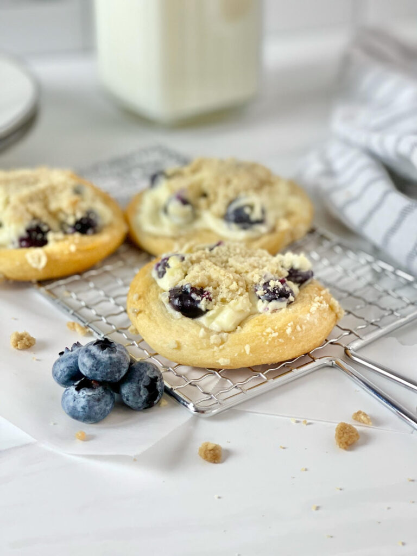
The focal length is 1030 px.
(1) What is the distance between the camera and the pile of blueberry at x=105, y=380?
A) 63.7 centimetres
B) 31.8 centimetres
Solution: B
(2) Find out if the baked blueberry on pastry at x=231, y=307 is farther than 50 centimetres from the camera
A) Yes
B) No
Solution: B
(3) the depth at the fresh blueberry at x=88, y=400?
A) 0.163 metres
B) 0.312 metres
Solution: B
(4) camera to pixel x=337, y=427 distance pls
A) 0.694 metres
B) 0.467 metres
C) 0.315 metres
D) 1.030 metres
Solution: C
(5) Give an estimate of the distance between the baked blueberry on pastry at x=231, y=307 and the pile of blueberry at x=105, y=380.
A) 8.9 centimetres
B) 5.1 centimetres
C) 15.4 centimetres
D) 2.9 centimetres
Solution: B
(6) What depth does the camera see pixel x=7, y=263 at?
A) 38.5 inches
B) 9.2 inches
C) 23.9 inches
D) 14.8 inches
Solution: D
